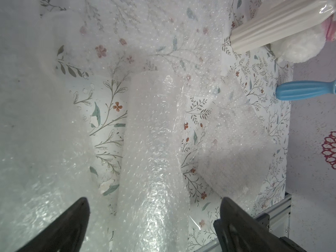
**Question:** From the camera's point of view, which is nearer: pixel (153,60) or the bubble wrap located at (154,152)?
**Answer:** The bubble wrap located at (154,152)

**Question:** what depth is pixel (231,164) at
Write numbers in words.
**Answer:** Three hundred eighty-four millimetres

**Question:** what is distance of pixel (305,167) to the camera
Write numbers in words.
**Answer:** Six hundred thirty millimetres

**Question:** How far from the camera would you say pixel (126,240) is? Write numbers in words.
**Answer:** One hundred seventy-nine millimetres

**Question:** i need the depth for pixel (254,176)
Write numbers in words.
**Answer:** Four hundred fifty-six millimetres

